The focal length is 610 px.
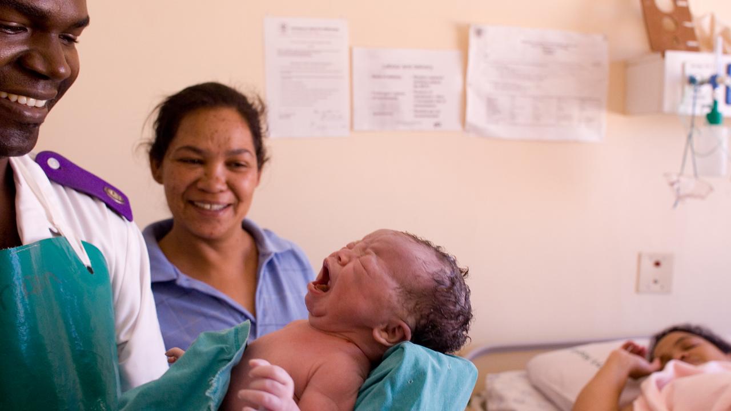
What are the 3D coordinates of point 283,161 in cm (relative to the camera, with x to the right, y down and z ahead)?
(-30, -16, 222)

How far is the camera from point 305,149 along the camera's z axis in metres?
2.24

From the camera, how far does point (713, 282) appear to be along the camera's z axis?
105 inches

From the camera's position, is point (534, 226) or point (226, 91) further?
point (534, 226)

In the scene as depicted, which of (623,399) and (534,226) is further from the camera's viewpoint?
(534,226)

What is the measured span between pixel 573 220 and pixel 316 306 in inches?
66.6

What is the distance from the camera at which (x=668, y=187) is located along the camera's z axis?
259 cm

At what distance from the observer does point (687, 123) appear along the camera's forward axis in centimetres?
256

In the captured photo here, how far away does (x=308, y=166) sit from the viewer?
7.36ft

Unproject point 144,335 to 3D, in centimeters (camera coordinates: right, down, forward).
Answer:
(-43, 25, 119)

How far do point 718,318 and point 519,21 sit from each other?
1.58m

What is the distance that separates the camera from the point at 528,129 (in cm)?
243

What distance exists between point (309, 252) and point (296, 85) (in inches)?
24.1

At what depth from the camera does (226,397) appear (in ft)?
3.41

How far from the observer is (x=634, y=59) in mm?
2471

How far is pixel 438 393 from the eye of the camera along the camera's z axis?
99cm

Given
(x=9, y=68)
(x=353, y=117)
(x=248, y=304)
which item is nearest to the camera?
(x=9, y=68)

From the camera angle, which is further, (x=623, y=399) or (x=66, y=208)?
(x=623, y=399)

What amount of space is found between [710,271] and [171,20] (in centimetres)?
243

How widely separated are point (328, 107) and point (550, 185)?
0.97 metres

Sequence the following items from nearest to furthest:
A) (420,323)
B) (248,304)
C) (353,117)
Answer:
(420,323), (248,304), (353,117)

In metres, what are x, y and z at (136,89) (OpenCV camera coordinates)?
(-0.78, -0.40, 2.07)

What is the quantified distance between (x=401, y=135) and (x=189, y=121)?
907 mm
